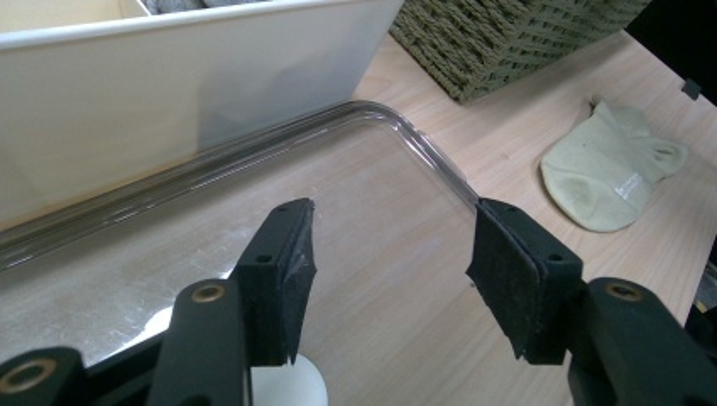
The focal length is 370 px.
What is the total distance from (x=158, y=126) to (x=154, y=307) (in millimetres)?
66

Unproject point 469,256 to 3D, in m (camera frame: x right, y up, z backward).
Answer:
(0.058, -0.028, -0.195)

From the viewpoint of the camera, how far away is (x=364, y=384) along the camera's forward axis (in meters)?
0.144

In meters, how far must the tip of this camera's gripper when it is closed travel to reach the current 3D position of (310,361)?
0.067

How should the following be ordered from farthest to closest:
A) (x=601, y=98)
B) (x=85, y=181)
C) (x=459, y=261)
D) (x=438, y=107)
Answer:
(x=601, y=98) > (x=438, y=107) > (x=459, y=261) > (x=85, y=181)

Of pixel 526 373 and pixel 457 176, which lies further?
pixel 457 176

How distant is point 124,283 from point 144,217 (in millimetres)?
27

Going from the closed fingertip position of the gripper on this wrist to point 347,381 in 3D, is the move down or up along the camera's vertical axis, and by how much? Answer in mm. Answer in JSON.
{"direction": "down", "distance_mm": 62}

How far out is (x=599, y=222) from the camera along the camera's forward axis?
0.819ft

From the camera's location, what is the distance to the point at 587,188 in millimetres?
264

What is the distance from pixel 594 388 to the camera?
6.2 cm

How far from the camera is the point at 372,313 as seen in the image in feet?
0.526

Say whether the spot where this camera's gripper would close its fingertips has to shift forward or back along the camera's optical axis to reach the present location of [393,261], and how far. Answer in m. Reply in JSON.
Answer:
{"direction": "forward", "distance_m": 0.064}

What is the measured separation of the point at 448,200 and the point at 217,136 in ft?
0.418

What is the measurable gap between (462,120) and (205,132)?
0.172 m

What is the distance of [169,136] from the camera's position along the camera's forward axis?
5.62 inches

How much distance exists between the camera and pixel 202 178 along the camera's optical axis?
0.540 ft

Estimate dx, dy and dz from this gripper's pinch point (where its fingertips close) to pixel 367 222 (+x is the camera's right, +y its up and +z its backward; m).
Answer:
(-0.005, -0.002, -0.071)

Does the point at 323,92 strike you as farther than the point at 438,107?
No

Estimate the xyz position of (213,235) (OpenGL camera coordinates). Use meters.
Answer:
(-0.061, -0.014, -0.154)

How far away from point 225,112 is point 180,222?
0.050 meters

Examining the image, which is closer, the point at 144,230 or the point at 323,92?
the point at 144,230

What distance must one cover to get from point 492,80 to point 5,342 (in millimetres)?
291

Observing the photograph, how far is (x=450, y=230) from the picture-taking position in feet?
0.655

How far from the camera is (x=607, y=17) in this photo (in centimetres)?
35.5

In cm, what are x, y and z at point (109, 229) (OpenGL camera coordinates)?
(-9.7, -1.0, -14.1)

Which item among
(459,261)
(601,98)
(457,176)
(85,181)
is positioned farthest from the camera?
(601,98)
